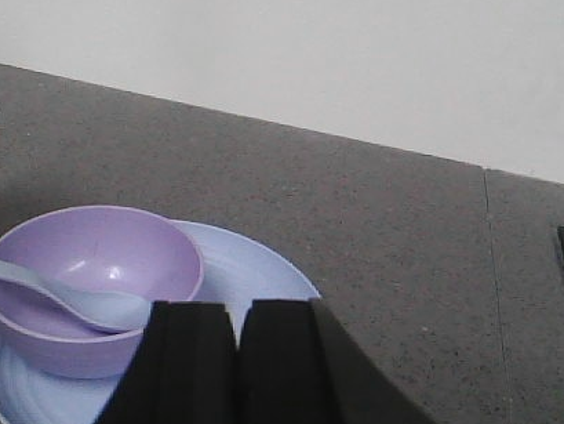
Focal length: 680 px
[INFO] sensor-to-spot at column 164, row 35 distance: 29.8 inches
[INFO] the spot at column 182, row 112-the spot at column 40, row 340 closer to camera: the spot at column 40, row 340
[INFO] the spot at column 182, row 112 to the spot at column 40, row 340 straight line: 17.5 inches
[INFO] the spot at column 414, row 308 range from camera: 20.7 inches
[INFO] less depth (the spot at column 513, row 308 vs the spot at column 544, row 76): the spot at column 513, row 308
